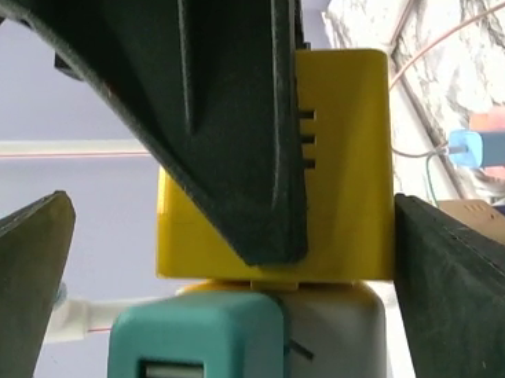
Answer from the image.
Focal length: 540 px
> Should a gripper that must stay clear of the teal USB block near column 197, row 370 avoid moving right from the yellow cube socket near column 343, row 81, as seen by the camera?
no
> After turning the image 90 degrees counterclockwise, is the yellow cube socket near column 343, row 81 below or above the teal USB block near column 197, row 370?
above
> Reading the image from its top edge downward, does the teal USB block near column 197, row 370 come after the yellow cube socket near column 343, row 81?
yes
